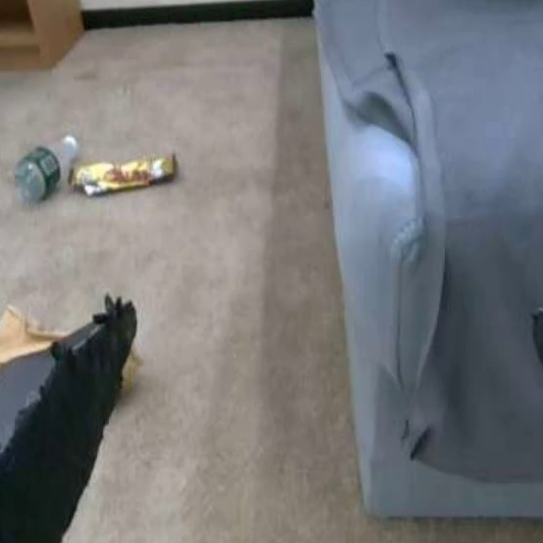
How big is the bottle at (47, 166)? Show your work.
True span ≈ 15.7 cm
Edge pixels: (18, 191), (76, 142)
Apparent span = √((76 − 18)² + (191 − 142)²) = 76 px
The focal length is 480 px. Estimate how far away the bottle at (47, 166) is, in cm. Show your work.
Depth = focal length × true span ÷ apparent span = 480 × 15.7 ÷ 76 = 99.2 cm
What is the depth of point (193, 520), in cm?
50.4
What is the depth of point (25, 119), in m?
1.176
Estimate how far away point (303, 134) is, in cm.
108.3
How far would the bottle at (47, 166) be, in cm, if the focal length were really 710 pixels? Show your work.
Depth = focal length × true span ÷ apparent span = 710 × 15.7 ÷ 76 = 146.7 cm
